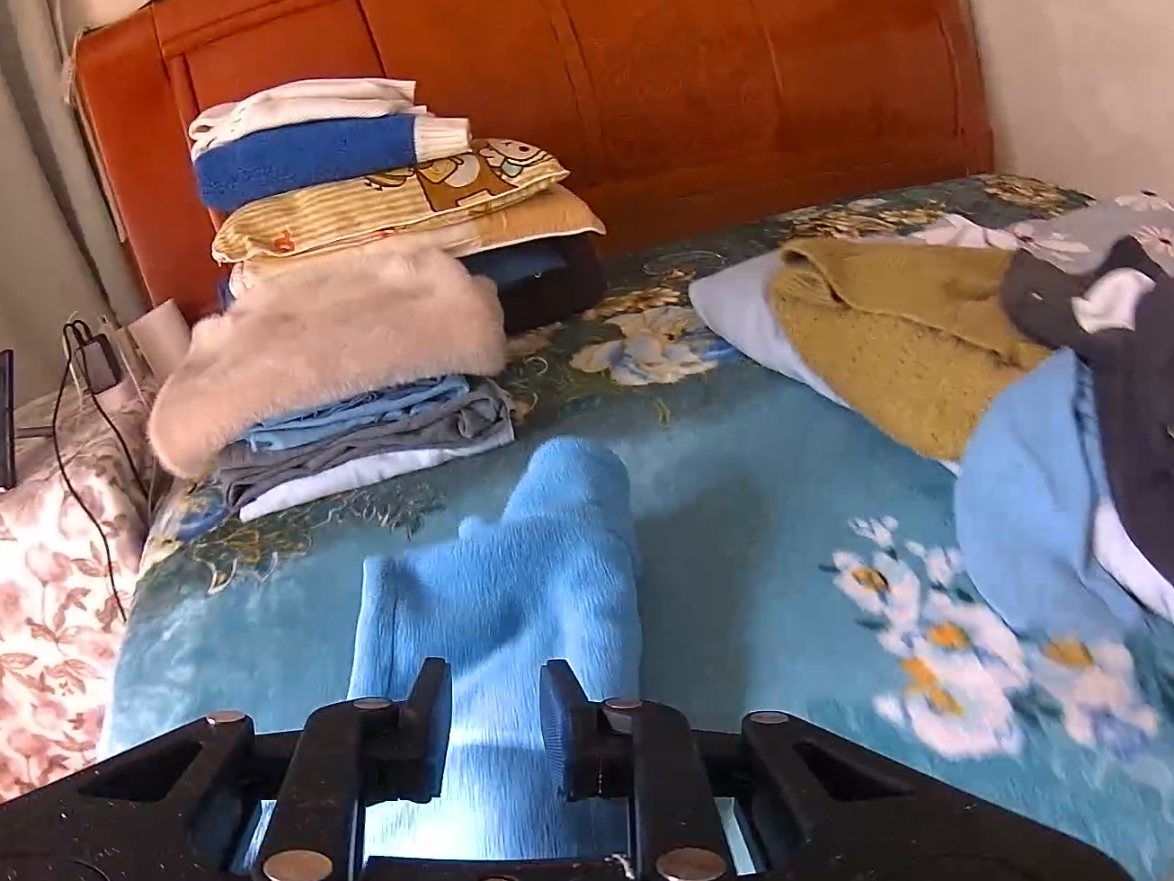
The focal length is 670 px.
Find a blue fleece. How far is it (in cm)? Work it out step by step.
Pixel: (527, 588)
Opposite edges: (354, 649), (640, 649)
Size in pixels = 640 − 354 = 286 px
Real size ≈ 13.5 cm
Distance from the camera = focal length × real size ÷ size in pixels = 670 × 13.5 ÷ 286 = 31.6 cm
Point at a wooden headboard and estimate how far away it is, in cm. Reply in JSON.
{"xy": [712, 68], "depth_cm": 88.7}
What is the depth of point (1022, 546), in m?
0.304
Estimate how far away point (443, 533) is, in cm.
49.1
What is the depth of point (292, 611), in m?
0.450
